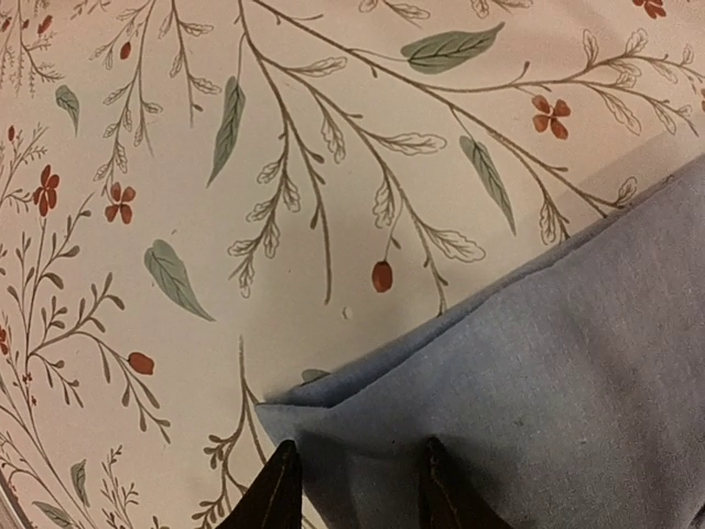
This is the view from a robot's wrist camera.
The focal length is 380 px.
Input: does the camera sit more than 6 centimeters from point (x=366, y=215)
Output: yep
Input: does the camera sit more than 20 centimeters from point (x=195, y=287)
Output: nope
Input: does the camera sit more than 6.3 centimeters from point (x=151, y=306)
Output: yep
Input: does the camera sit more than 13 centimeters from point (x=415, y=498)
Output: nope
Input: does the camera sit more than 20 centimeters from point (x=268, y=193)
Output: nope
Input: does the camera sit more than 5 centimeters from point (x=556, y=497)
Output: yep
